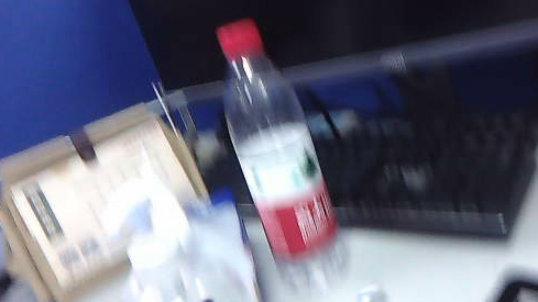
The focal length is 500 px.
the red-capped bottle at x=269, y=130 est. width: 6.0 cm
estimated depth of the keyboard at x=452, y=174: 46.1 cm
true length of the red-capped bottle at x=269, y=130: 23.7 cm
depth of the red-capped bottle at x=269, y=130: 39.2 cm
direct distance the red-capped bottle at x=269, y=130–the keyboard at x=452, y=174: 17.9 cm
